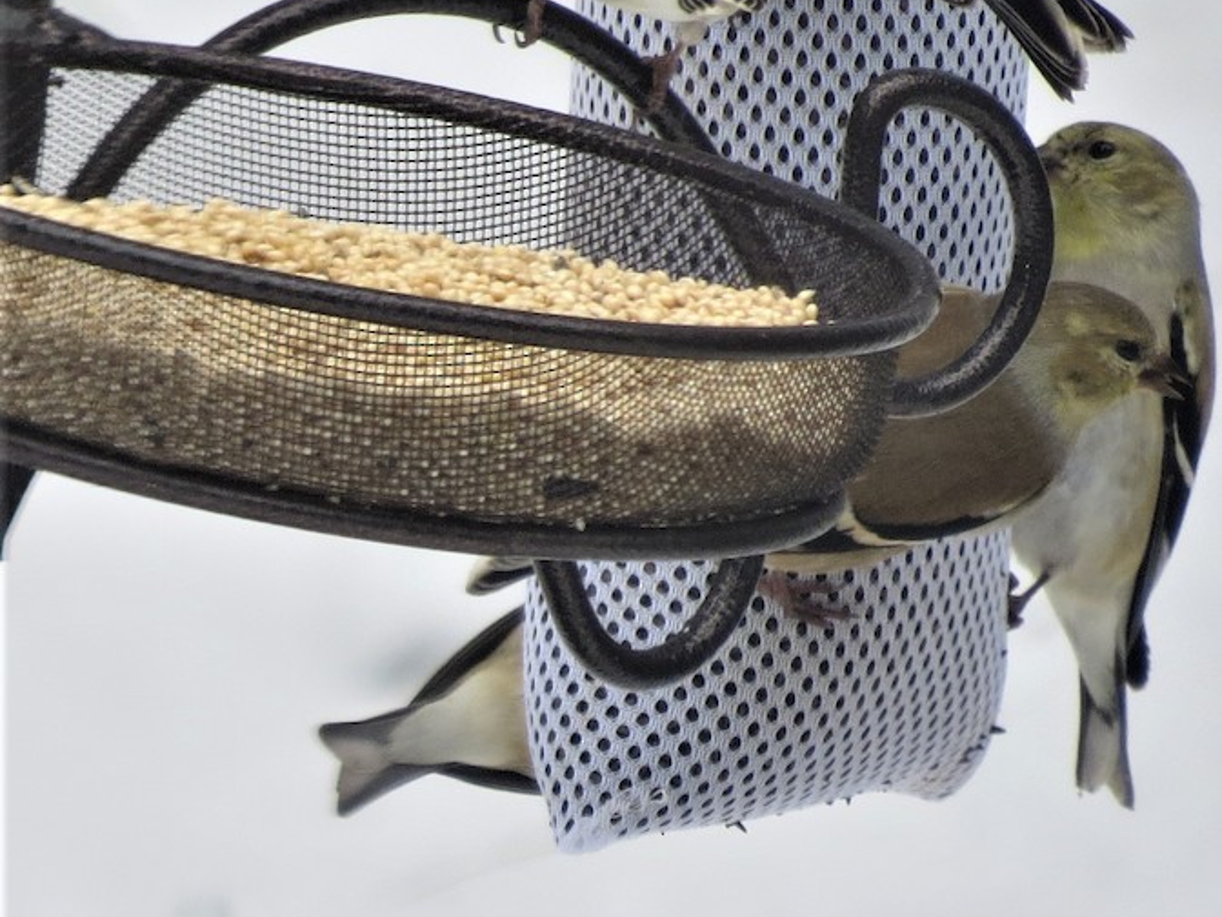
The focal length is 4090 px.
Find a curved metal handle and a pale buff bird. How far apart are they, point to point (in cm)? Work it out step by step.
Curved metal handle: at (384, 6), depth ≈ 67.1 cm
Pale buff bird: at (1133, 443), depth ≈ 79.8 cm
Difference across the image ≈ 15.9 cm
Depth difference = 79.8 - 67.1 = 12.7 cm
Straight-line distance = sqrt(difference across the image^2 + depth difference^2) = sqrt(15.9^2 + 12.7^2) = 20.3 cm
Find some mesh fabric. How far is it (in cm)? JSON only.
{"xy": [813, 59], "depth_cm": 72.4}
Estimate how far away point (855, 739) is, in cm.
72.9
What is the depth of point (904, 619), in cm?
73.7
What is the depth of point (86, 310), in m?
0.570
